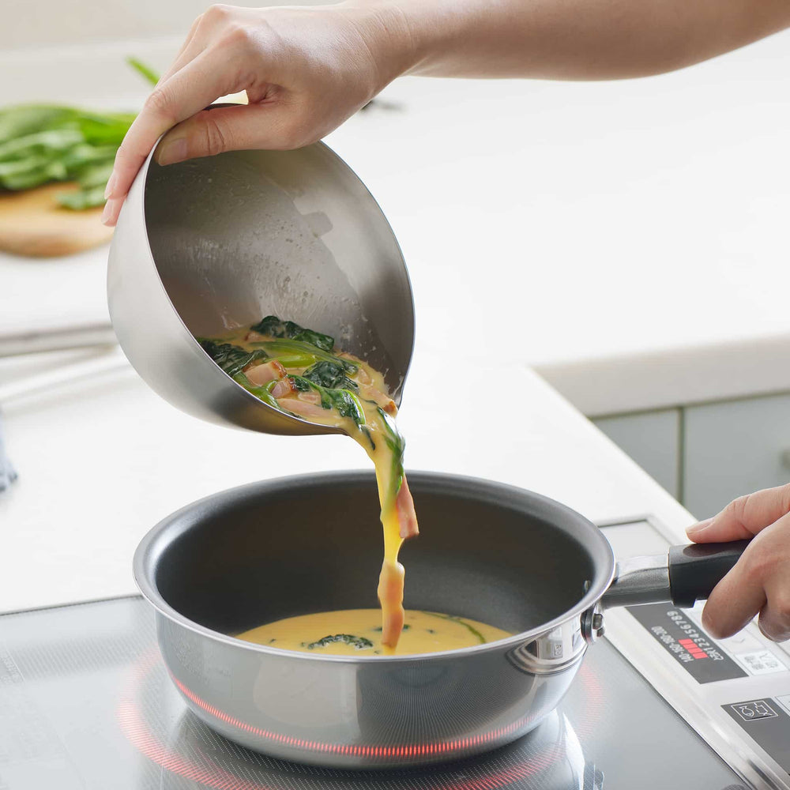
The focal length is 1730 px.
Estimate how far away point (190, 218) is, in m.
0.80
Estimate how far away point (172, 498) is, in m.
0.96
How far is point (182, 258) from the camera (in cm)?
80.5
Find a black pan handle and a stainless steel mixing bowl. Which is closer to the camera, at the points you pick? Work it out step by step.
Black pan handle: pixel (673, 575), depth ≈ 72.9 cm
Stainless steel mixing bowl: pixel (254, 273), depth ≈ 82.3 cm
Compare the depths: 72.9 < 82.3
Closer to the camera: black pan handle
